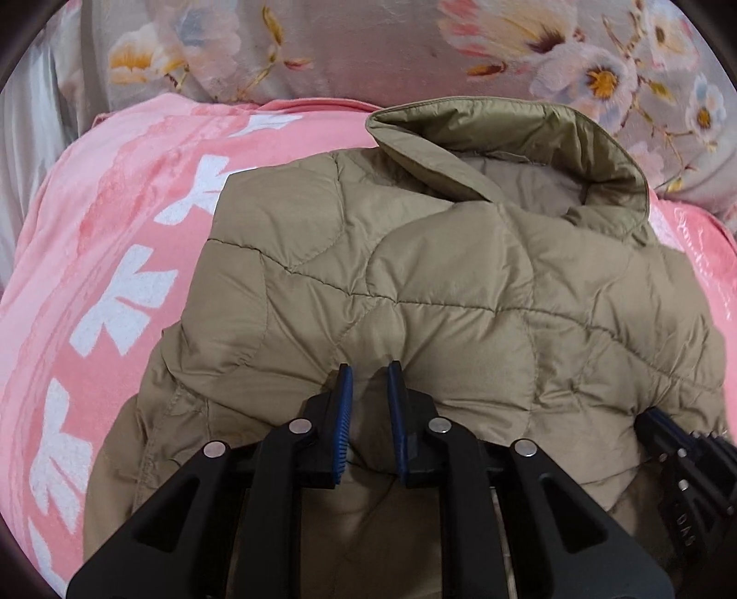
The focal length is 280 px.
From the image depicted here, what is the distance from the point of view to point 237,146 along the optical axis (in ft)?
0.928

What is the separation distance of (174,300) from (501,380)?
8.18 inches

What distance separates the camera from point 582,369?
3.71 inches

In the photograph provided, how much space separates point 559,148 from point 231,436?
33.1 centimetres

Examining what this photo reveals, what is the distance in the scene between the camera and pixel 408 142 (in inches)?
7.44

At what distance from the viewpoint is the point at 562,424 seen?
0.090 meters

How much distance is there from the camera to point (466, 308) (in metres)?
0.115

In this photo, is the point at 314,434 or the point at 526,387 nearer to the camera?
the point at 314,434

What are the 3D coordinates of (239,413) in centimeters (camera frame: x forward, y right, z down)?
(10.3, -5.4, 4.8)

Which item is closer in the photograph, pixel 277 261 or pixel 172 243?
pixel 277 261

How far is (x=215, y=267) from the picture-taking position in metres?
0.135

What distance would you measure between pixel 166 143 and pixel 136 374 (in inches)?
12.19

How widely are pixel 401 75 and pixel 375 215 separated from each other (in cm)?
29.7

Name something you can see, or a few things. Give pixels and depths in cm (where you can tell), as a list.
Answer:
- khaki jacket (438, 286): 12.3 cm
- pink blanket (115, 258)

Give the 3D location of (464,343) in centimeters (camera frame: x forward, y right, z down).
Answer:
(10.7, 3.8, 1.7)

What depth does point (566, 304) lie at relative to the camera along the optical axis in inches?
4.10

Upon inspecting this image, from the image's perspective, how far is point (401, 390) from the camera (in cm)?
9.4

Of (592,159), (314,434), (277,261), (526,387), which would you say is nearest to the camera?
(314,434)
